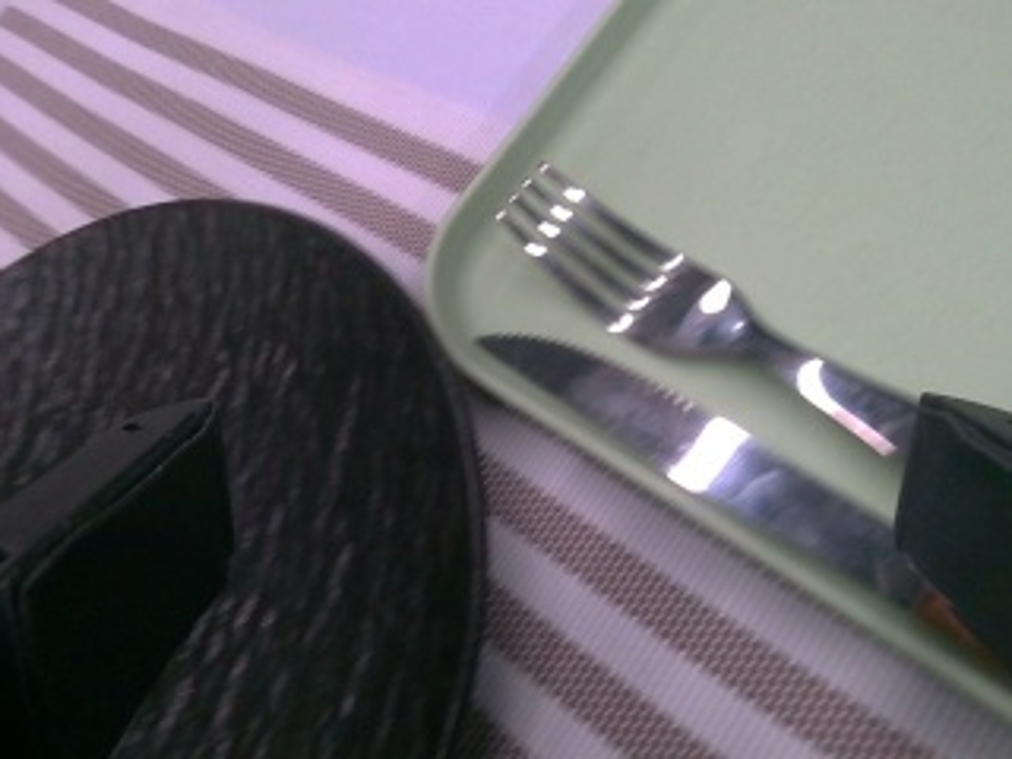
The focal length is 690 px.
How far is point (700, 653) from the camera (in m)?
0.137
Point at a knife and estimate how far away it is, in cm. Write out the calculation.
Location: (706, 460)
Endpoints: (692, 491), (730, 421)
Apparent size = √((730 − 692)² + (491 − 421)²) = 80 px
True size ≈ 1.8 cm
Distance = focal length × true size ÷ apparent size = 690 × 1.8 ÷ 80 = 15.5 cm
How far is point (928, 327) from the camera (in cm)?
14.6
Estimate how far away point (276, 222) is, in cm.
18.4
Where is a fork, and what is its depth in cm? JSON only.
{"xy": [675, 302], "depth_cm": 16.4}
